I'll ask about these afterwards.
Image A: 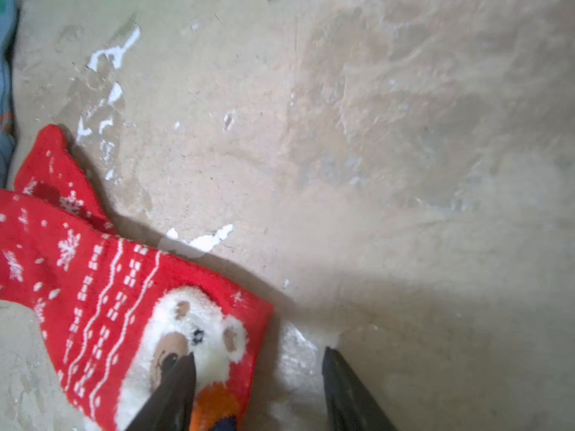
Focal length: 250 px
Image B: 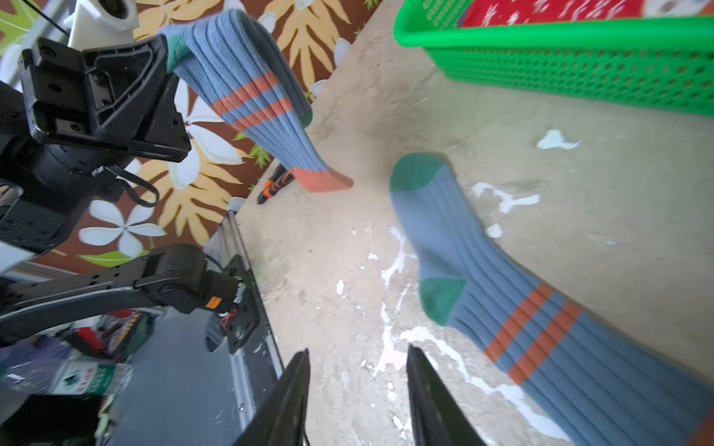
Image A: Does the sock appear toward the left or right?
Left.
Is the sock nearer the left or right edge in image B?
Left.
